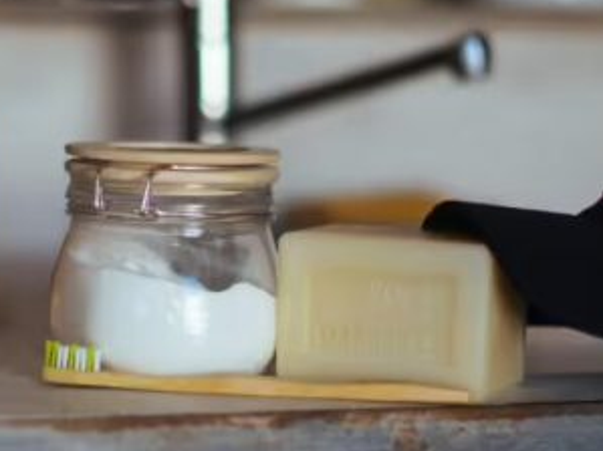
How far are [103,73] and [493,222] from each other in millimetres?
1063

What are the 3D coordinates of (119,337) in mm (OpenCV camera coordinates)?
(-82, 50, 844)

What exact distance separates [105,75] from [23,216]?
163mm

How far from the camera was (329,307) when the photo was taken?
851mm

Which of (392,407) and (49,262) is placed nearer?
(392,407)

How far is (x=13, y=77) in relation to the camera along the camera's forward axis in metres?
1.82

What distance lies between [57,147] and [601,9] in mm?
565

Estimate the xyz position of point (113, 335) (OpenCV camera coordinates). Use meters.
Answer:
(-0.08, 0.05, 0.85)

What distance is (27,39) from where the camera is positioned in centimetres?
183

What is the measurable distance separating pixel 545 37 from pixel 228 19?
0.46 m

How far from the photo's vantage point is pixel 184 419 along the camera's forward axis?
0.78m

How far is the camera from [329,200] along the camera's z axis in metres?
1.83

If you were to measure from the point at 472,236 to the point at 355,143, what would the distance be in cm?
110

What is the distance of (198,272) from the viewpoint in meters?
0.85

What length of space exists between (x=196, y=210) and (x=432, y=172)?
1.16 metres

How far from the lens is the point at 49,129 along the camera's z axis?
1.84 m

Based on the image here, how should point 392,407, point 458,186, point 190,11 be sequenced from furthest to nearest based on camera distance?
point 458,186 → point 190,11 → point 392,407

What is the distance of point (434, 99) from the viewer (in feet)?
6.52

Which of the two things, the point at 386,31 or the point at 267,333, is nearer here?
the point at 267,333

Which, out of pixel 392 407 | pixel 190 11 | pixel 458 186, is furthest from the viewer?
pixel 458 186

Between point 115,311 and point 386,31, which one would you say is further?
point 386,31

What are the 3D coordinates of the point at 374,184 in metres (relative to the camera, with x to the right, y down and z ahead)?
(0.08, -0.04, 1.97)

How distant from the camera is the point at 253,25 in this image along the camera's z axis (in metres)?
1.89
